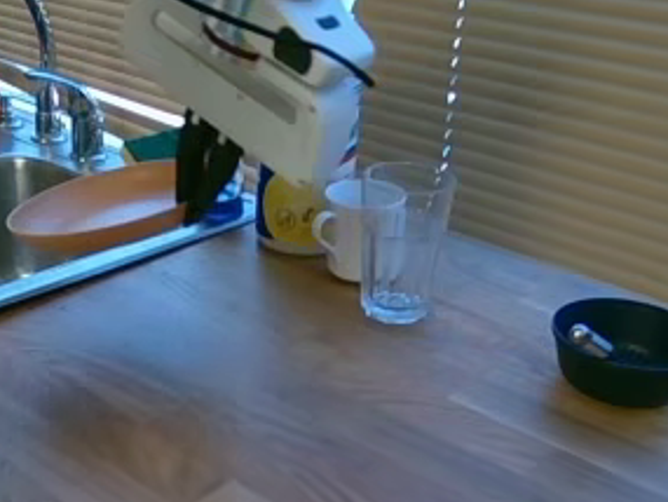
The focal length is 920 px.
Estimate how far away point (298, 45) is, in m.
0.598
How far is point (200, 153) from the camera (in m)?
0.719
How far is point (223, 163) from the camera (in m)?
0.711
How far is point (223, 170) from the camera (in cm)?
72.2
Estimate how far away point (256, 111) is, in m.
0.658
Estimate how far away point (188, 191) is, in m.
0.743
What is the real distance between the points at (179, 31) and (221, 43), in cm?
5.6
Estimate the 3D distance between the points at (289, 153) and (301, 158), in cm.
1.1
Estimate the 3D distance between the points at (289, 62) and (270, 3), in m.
0.038
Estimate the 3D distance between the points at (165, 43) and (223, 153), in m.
0.091
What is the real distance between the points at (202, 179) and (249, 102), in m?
0.086
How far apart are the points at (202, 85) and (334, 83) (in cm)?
11.3
